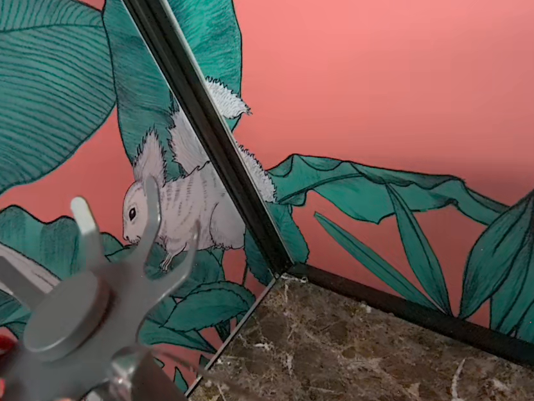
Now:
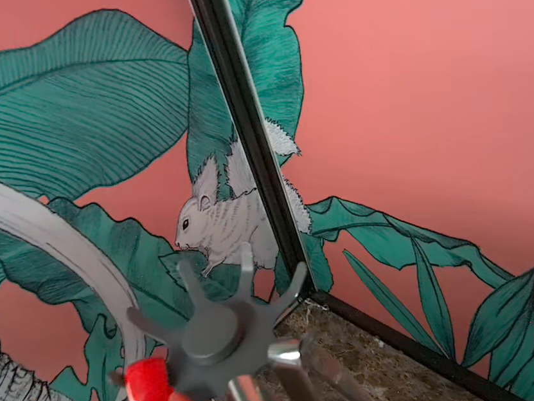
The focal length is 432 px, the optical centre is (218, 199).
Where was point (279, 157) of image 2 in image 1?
[229, 120]
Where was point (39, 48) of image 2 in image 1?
out of view
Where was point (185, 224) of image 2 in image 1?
[132, 214]
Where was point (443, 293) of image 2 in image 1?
[429, 241]
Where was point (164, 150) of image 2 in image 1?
[91, 131]
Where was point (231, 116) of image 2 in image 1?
[166, 82]
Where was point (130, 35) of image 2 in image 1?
out of view
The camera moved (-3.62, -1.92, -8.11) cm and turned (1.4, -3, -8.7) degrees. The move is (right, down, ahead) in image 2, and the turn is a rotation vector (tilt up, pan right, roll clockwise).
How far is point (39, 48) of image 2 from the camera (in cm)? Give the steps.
Same point in image 1: out of view, so can't triangulate
Depth: about 49.0 cm
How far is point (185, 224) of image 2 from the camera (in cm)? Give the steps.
Same point in image 1: (132, 214)
Lens distortion: small
With the camera's turn undone = (132, 214) rotated by (-1.4, 3, 8.7) degrees = (153, 213)
Shift in x = 153 - 185 = -32 px
Pixels from centre = 153 - 218 = -65 px
Depth = (focal length * move right - pixels from centre * move ahead) / shift = (432 * (-3.62) - (-65) * (-8.11)) / (-32) = (-1563.84 - 527.15) / (-32) = -2090.99 / (-32) = 65.3 cm
